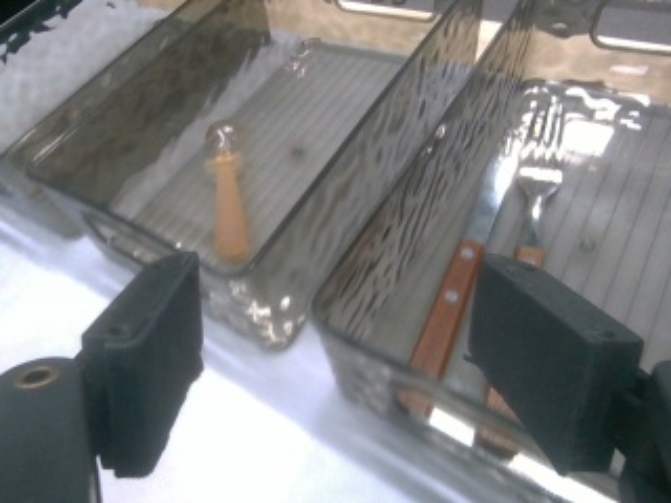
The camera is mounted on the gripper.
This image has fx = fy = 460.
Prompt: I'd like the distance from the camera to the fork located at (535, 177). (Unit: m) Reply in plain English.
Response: The camera sees the fork located at (535, 177) at a depth of 0.278 m.

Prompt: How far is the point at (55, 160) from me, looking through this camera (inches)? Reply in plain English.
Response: The estimated depth of the point at (55, 160) from the camera is 9.5 in.

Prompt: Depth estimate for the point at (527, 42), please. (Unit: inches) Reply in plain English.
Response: The z-distance from the camera to the point at (527, 42) is 12.0 in.

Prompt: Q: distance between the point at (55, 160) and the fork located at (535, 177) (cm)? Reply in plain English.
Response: In the real scene, the point at (55, 160) and the fork located at (535, 177) are separated by 27.7 cm, point to point.

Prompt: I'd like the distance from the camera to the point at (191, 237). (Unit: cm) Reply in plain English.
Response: Seen from the camera, the point at (191, 237) lies at a depth of 28.5 cm.

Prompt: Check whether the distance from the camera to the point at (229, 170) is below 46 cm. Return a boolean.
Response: true

